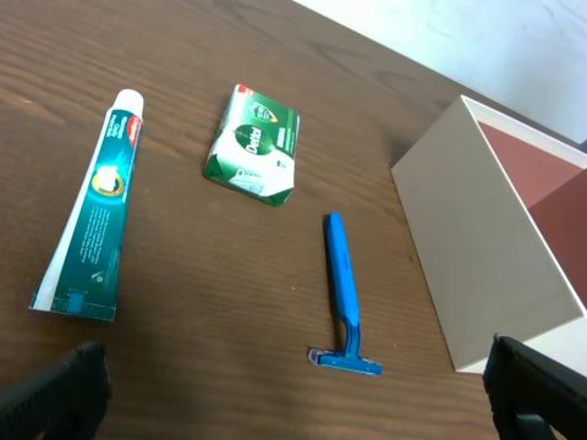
**Suppose the green soap packet at pixel <250, 165> got nudged directly away from the razor at pixel <344, 359>. Would it move to the left or right in the image?**
left

**If the image is read out row by row starting from the top, is the razor at pixel <344, 359> reached before the green soap packet at pixel <250, 165>?**
no

**Suppose someone exchanges the positions of the razor at pixel <344, 359> and the green soap packet at pixel <250, 165>; where would the green soap packet at pixel <250, 165> sit relative to the razor at pixel <344, 359> in the photo, right or left?**
right

**Taking image rows numbered from the top, is the row of the green soap packet at pixel <250, 165> minus the row of the razor at pixel <344, 359> negative or positive?**
negative

